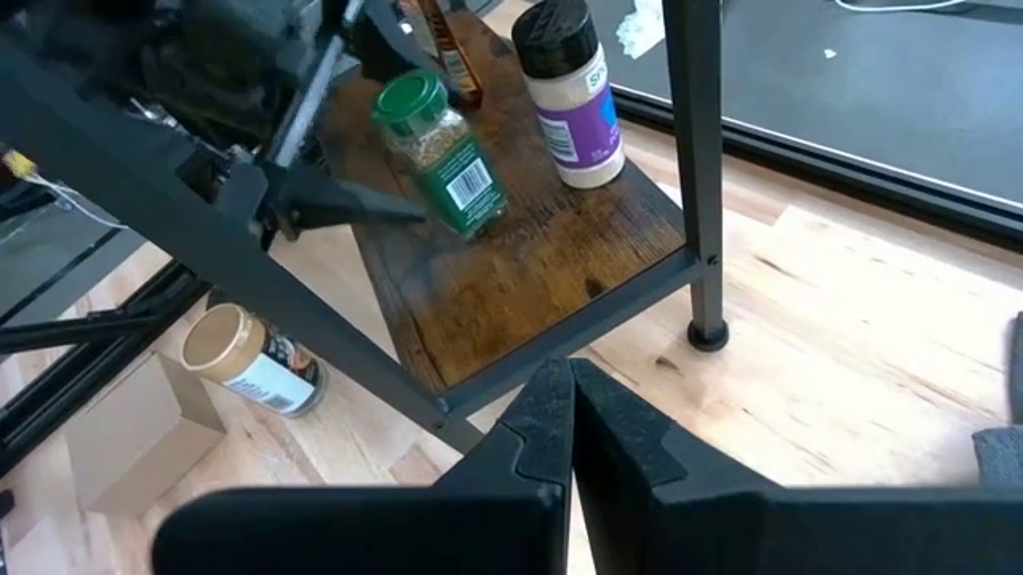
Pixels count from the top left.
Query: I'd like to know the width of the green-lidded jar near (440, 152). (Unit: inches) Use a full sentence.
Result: In reality, the green-lidded jar near (440, 152) is 1.7in wide.
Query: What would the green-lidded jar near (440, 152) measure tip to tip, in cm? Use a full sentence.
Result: Measured end to end, the green-lidded jar near (440, 152) is approximately 10.9cm.
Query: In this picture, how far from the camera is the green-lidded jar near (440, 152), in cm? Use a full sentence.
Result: The camera is separated from the green-lidded jar near (440, 152) by 31.4cm.
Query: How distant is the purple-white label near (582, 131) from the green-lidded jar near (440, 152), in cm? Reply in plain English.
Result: Straight-line distance, the green-lidded jar near (440, 152) to the purple-white label near (582, 131): 8.8cm.
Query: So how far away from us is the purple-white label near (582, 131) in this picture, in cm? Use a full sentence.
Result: From the viewpoint of this photo, the purple-white label near (582, 131) is 31.8cm away.
